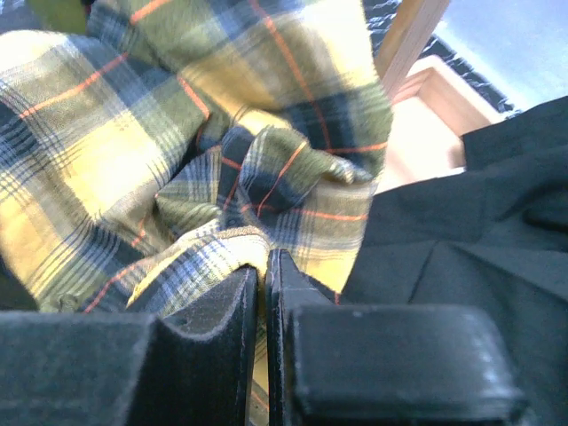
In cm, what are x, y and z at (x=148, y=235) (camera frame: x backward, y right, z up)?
(-20.0, -7.8, -1.1)

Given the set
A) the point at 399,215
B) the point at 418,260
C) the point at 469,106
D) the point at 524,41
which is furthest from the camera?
the point at 524,41

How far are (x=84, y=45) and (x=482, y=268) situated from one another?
285mm

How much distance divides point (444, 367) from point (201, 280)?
0.090 meters

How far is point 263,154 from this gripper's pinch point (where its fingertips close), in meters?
0.070

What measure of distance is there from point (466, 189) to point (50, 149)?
0.280 m

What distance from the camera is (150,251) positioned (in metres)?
0.198

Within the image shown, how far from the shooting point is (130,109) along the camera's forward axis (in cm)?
20.3

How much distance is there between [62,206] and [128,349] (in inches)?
7.22

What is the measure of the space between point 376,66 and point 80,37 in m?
0.238

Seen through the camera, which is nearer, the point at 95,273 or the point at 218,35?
the point at 95,273

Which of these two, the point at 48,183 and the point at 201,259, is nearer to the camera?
the point at 201,259

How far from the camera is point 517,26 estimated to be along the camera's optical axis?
1.495 feet

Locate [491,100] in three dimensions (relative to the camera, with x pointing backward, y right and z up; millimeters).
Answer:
(-476, 284, 159)

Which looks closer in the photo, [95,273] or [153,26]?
[95,273]

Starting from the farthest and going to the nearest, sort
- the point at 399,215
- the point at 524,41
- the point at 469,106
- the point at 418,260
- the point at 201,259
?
1. the point at 524,41
2. the point at 469,106
3. the point at 399,215
4. the point at 418,260
5. the point at 201,259

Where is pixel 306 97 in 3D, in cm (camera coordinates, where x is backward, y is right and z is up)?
(-22.7, 1.4, 7.7)

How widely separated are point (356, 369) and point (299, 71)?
21.1cm

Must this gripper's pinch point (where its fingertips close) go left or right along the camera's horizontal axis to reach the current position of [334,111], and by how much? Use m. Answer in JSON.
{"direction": "right", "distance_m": 0.040}

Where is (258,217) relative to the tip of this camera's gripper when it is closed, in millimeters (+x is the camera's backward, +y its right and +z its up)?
(-65, -8, 16)

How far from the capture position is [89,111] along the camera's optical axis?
193 mm

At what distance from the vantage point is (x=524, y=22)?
0.448 meters

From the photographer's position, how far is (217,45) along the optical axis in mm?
218

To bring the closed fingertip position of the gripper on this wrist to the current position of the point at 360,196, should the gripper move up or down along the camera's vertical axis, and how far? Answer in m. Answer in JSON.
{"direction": "up", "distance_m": 0.030}

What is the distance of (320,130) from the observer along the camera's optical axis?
23.9cm

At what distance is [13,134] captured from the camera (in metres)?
0.171

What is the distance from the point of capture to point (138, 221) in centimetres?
19.7
